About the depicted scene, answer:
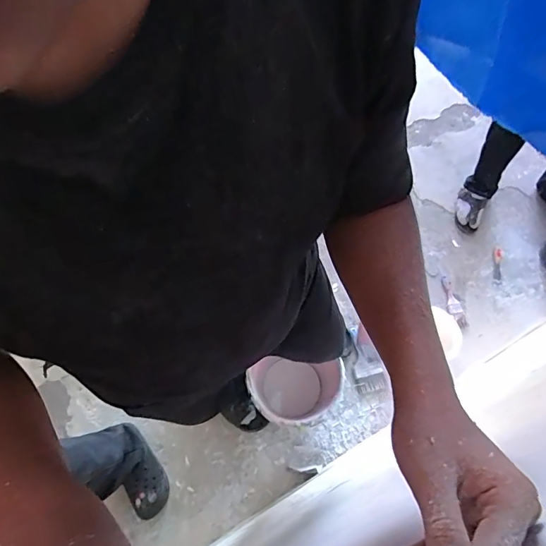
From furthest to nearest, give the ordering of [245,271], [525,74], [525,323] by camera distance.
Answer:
1. [525,323]
2. [525,74]
3. [245,271]

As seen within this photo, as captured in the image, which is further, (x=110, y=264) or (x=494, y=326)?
(x=494, y=326)

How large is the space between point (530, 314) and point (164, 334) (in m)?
1.521

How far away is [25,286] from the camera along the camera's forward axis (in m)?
0.232

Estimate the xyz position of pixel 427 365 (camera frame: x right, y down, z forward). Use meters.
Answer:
(0.115, 0.069, 0.314)

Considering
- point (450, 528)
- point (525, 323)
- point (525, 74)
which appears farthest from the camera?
point (525, 323)

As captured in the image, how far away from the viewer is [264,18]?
0.655 feet

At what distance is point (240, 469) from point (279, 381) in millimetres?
287

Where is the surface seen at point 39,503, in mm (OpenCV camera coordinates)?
(-143, 140, 255)

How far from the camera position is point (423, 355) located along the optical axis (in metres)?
0.321

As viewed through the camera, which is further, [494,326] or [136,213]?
[494,326]

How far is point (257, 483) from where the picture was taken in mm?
1261

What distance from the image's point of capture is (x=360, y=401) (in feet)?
4.438

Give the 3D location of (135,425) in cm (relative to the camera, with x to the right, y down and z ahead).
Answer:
(-42.1, 46.7, 128.5)

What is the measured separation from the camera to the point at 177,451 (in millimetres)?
1273

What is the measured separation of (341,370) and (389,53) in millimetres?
1045

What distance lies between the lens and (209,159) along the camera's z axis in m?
0.222

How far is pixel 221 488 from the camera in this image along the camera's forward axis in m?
1.248

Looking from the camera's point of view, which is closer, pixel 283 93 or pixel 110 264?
pixel 283 93

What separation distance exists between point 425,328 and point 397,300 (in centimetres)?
3.1

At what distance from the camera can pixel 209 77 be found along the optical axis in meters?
0.197

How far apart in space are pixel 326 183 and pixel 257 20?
4.55 inches

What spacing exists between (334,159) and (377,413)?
1216 millimetres
